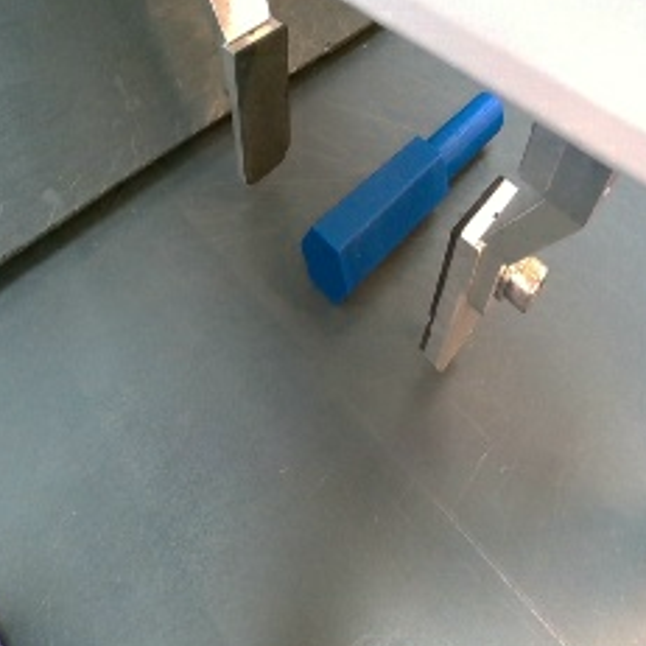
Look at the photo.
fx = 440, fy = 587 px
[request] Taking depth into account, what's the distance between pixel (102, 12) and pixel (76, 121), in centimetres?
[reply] 3.2 centimetres.
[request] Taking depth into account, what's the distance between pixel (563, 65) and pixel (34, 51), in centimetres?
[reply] 16.1 centimetres.
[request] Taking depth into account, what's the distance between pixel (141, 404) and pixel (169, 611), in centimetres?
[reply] 4.6 centimetres.
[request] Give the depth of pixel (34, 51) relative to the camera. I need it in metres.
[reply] 0.146 metres.
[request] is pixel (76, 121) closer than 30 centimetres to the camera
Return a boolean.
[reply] True
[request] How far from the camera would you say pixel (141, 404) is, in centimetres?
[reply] 13.1 centimetres.
